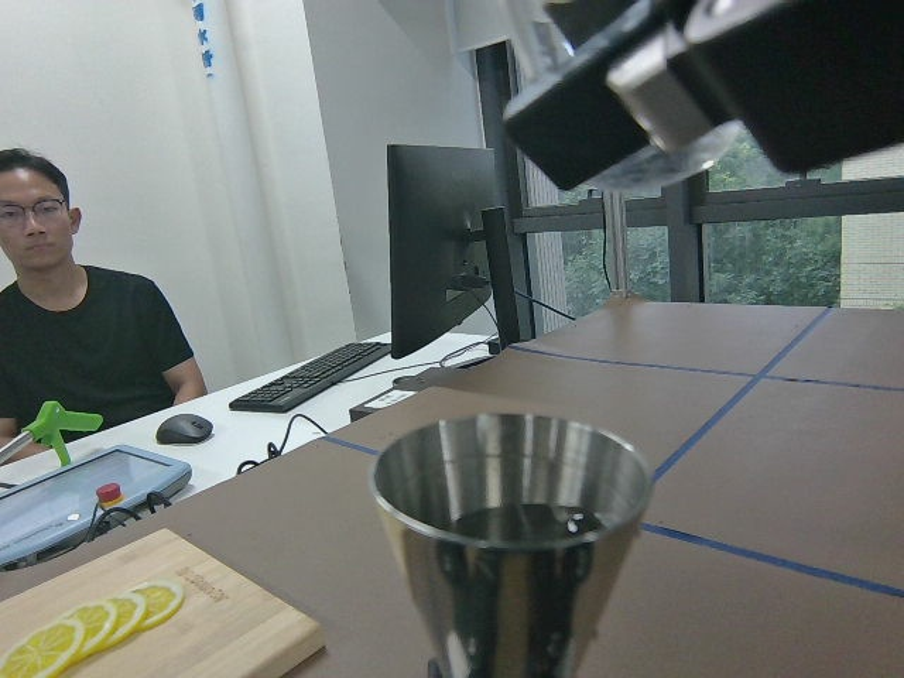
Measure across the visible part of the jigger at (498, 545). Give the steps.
Real size ≈ 6.9 cm
Edge pixels: (391, 545), (629, 545)
Size in the image = 629 - 391 = 238 px
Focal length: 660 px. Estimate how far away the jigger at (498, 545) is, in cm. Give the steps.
Distance = focal length · real size / size in the image = 660 · 6.9 / 238 = 19.1 cm
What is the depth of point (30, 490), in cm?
95.7
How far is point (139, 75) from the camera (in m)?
2.464
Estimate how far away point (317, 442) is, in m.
0.801
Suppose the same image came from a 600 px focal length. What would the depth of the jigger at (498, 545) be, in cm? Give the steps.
Distance = focal length · real size / size in the image = 600 · 6.9 / 238 = 17.4 cm
